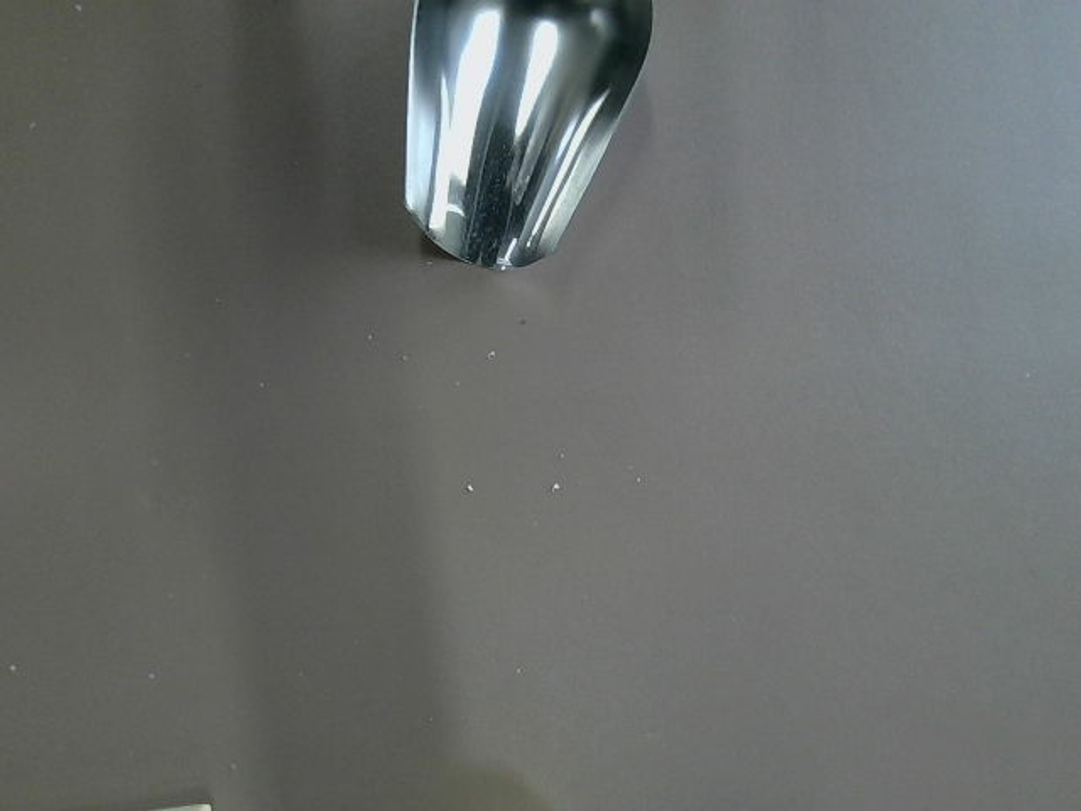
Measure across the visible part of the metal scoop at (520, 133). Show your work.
Real size ≈ 8.7 cm
Endpoints: (405, 131), (611, 135)
Apparent size = √((611 − 405)² + (135 − 131)²) = 206 px
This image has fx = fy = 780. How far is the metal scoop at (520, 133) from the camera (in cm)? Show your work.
Depth = focal length × real size ÷ apparent size = 780 × 8.7 ÷ 206 = 32.9 cm
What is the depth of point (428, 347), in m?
0.36
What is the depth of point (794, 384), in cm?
35.7
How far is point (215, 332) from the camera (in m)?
0.36
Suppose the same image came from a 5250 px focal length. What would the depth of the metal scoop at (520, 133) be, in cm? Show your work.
Depth = focal length × real size ÷ apparent size = 5250 × 8.7 ÷ 206 = 221.7 cm
